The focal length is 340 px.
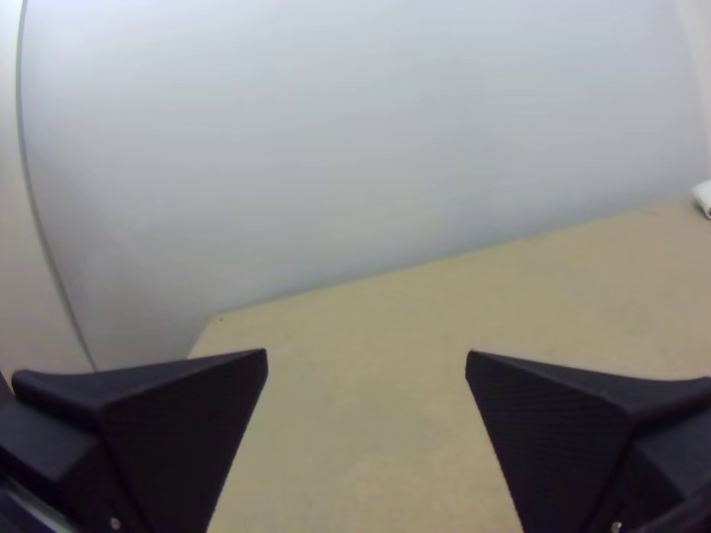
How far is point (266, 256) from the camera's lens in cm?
58.4

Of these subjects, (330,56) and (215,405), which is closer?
(215,405)

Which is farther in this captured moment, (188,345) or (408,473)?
(188,345)

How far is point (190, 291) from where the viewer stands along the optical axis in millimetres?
591

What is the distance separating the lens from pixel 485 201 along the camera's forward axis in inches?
23.24

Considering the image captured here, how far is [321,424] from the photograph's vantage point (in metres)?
0.246

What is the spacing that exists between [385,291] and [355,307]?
50 millimetres

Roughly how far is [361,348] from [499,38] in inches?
23.49

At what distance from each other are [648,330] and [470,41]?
1.775ft

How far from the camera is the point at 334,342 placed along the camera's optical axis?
35.9cm

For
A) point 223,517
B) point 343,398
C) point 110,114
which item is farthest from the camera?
point 110,114

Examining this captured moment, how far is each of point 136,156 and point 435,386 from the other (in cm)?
60.0

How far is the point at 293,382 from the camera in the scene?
1.004 ft

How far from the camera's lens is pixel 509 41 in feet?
1.625

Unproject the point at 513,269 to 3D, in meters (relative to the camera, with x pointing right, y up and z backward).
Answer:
(0.209, -0.004, -0.419)

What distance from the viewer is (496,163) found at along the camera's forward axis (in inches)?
22.46

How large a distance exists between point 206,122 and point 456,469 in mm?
584

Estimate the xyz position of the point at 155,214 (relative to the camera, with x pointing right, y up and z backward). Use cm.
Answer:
(-36.4, 9.5, -54.0)

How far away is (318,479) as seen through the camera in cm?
19.7

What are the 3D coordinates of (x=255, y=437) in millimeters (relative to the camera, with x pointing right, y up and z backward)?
(-83, -139, -245)

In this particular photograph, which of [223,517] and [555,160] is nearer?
[223,517]

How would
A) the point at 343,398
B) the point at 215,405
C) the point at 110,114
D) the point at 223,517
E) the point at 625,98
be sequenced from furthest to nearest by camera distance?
the point at 625,98 > the point at 110,114 > the point at 343,398 > the point at 223,517 > the point at 215,405

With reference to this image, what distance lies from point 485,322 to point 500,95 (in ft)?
1.461
